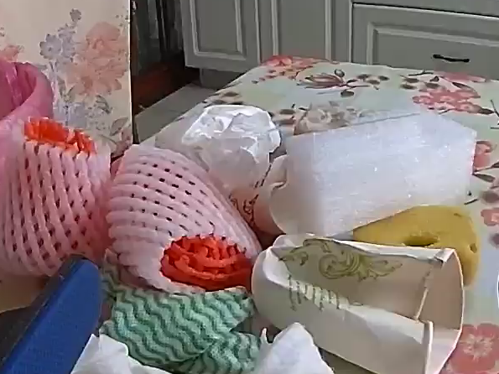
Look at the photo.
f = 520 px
### In a 1x2 grid whose cells are indexed by increasing x, which cell contains the yellow sponge @ (422, 227), column 0 or column 1?
column 1

### From the point of view of a person staring straight into this camera, is the yellow sponge @ (422, 227) toward their right or left?
left

### Is a small rightward camera yaw a good way to centre the crushed paper cup @ (367, 304)?
yes

